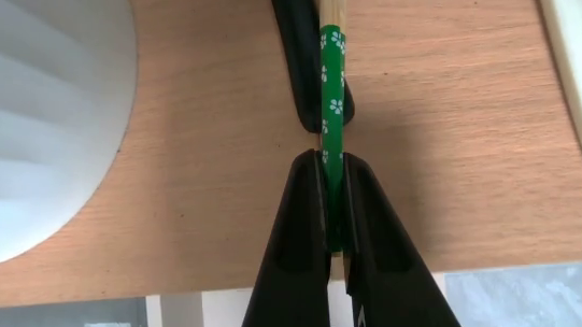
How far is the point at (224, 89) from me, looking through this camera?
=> The range from the camera to the point at (224, 89) is 0.156 meters.
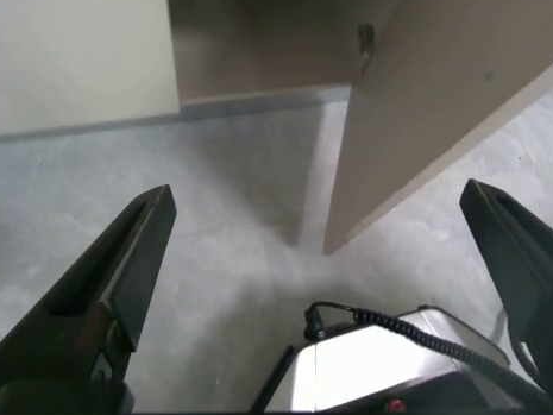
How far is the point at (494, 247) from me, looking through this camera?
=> The range from the camera to the point at (494, 247) is 0.100 meters.
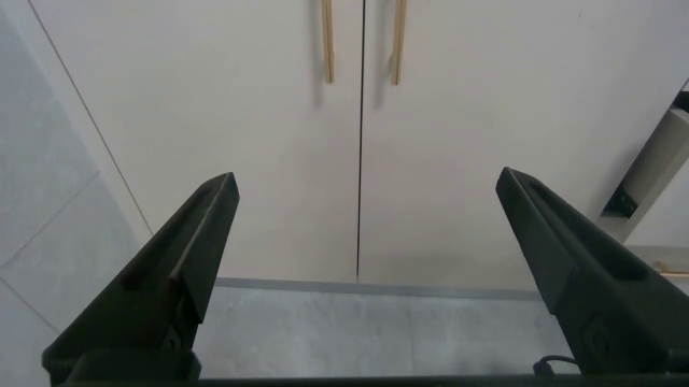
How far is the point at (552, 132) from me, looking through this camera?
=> The range from the camera to the point at (552, 132) is 0.489 meters.
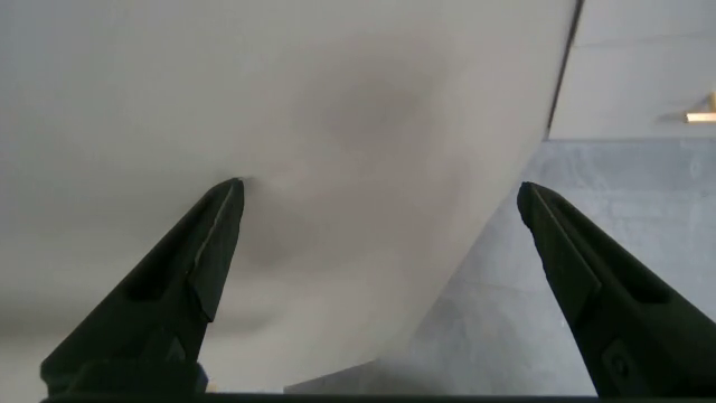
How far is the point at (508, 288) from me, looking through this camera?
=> The range from the camera to the point at (508, 288) is 0.606 meters.
